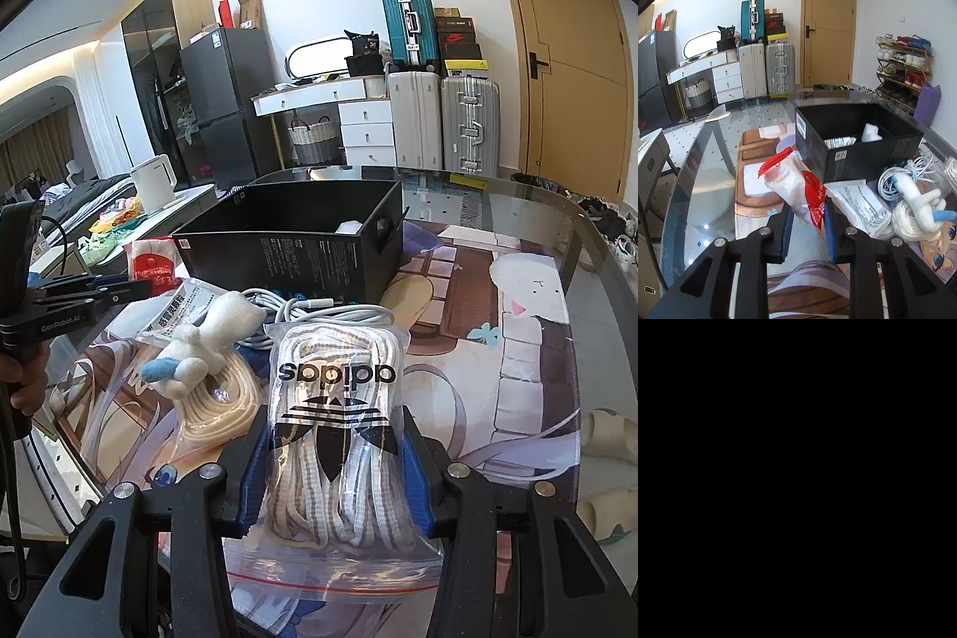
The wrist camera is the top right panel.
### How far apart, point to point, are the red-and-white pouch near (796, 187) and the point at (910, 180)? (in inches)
5.3

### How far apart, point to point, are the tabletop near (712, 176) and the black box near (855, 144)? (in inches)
8.6

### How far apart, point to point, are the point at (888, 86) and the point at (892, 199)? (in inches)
72.8

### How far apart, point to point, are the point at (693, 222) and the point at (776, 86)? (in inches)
71.1

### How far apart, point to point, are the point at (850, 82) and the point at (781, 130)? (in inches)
103.1

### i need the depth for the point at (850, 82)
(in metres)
2.341

